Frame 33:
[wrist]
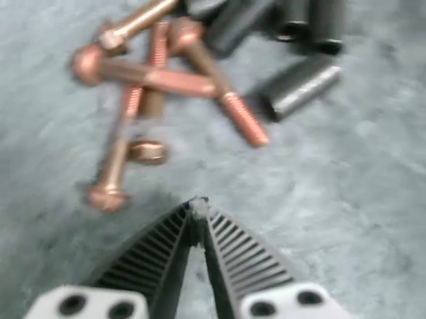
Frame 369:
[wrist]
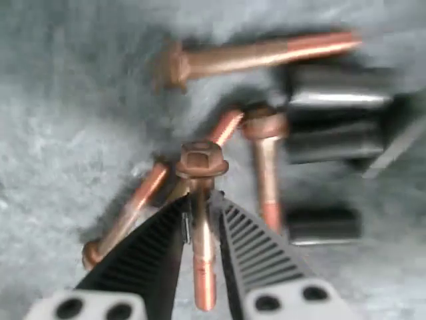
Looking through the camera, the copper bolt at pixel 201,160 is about 111 mm away.
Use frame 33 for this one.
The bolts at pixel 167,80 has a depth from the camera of 134 mm.
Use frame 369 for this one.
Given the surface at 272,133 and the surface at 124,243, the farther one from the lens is the surface at 272,133.
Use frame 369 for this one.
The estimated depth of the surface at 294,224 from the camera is 151 mm.
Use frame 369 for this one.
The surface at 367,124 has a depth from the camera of 126 mm.
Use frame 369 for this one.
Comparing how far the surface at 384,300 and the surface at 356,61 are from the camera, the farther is the surface at 384,300.
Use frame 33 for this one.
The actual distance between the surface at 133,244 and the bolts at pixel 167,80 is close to 72 mm.
